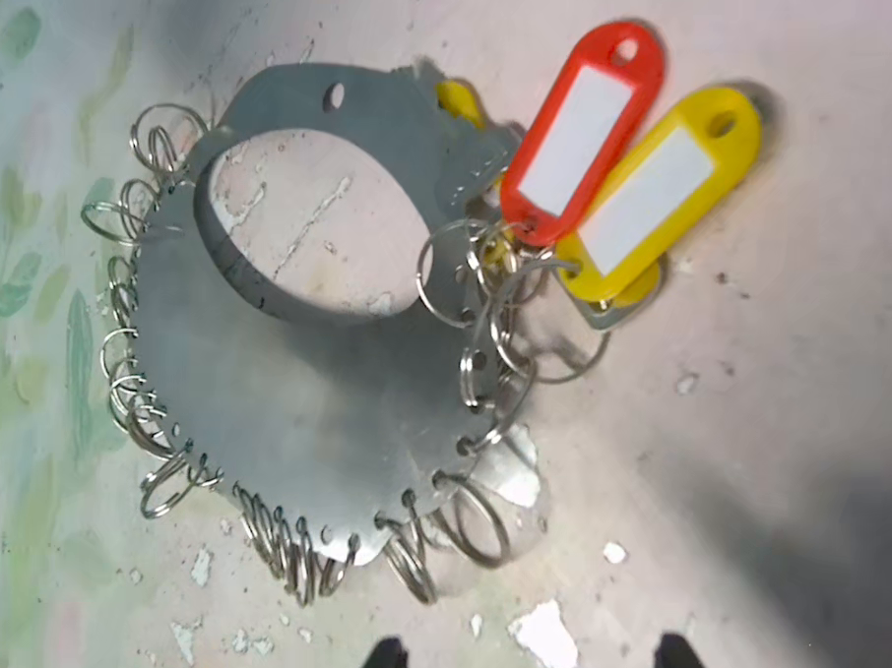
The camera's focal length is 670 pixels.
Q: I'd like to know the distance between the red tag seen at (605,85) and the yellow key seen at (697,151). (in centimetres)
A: 2.7 centimetres.
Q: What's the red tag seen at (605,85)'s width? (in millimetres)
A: 21 millimetres.
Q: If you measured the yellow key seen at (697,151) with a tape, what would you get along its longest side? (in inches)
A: 1.9 inches.
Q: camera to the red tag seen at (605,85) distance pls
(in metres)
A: 0.141 metres.
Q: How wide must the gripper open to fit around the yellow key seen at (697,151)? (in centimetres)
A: 1.9 centimetres.
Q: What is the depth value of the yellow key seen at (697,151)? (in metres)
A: 0.126 metres.
